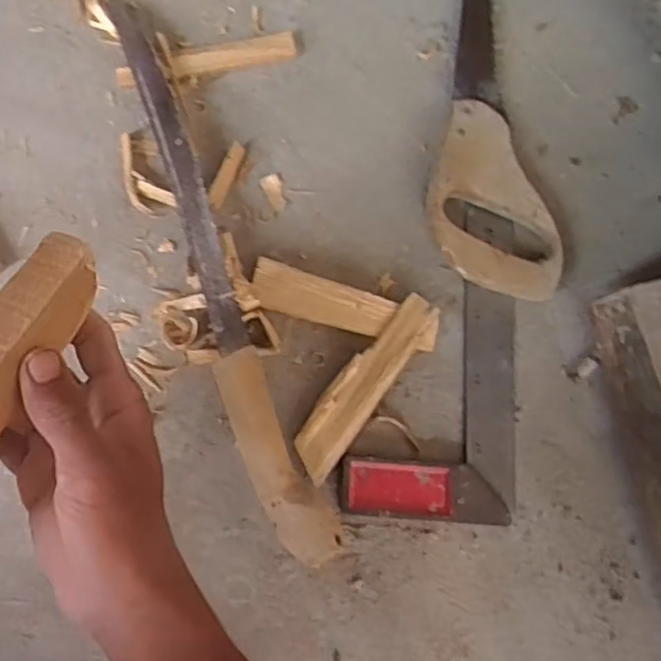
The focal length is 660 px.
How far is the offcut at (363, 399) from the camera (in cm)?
48.5
